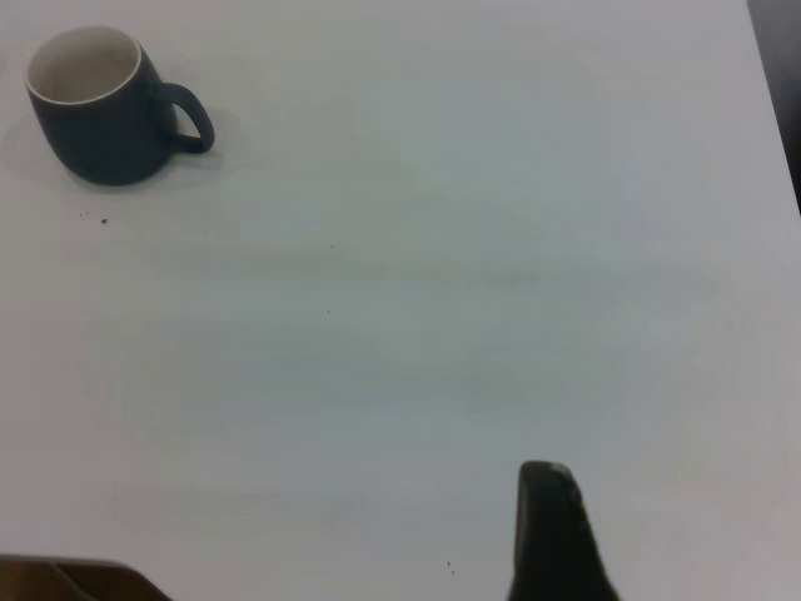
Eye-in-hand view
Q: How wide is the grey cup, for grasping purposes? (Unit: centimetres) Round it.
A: 9 centimetres
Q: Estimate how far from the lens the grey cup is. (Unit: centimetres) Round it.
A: 52 centimetres
